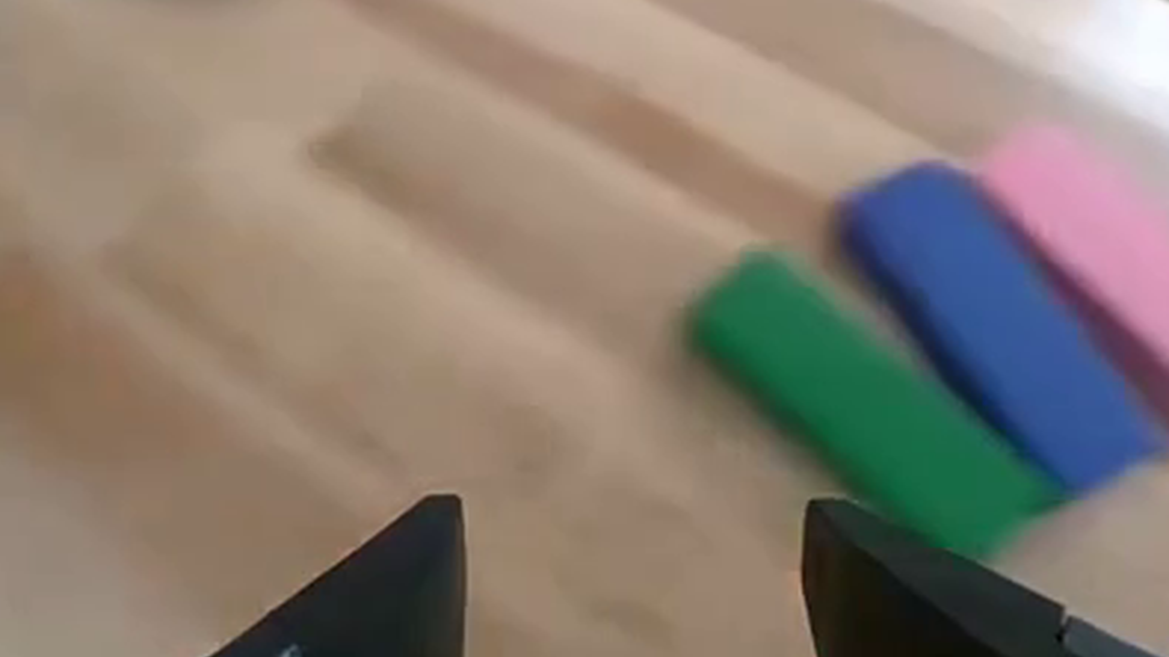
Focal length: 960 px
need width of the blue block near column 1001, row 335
2.8 cm.

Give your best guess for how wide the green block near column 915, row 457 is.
2.6 cm.

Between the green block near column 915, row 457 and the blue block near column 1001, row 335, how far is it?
3.2 cm.

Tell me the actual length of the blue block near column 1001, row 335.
7.4 cm.

